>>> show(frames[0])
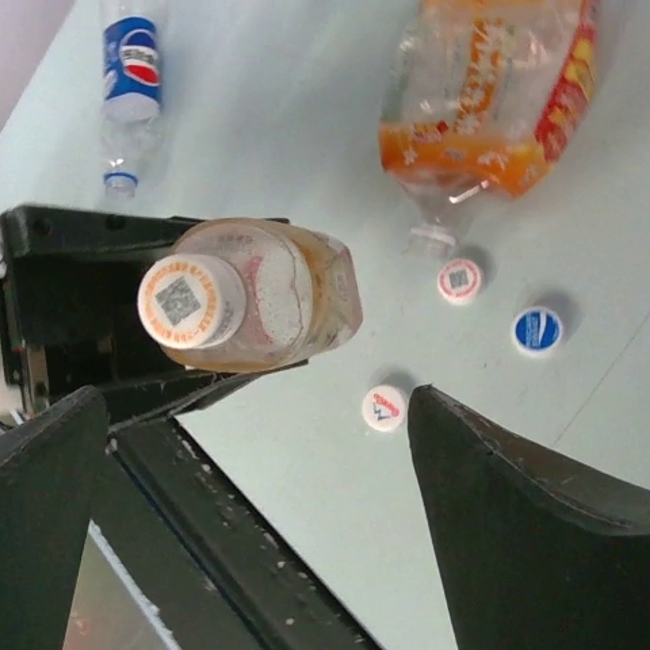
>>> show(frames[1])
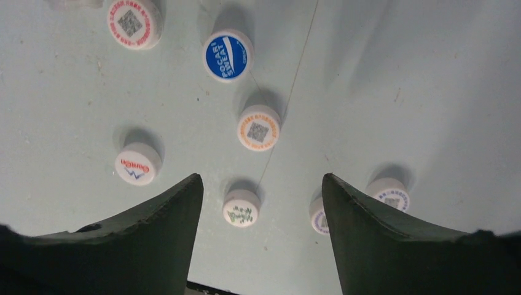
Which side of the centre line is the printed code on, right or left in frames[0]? Left
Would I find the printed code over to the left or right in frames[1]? Left
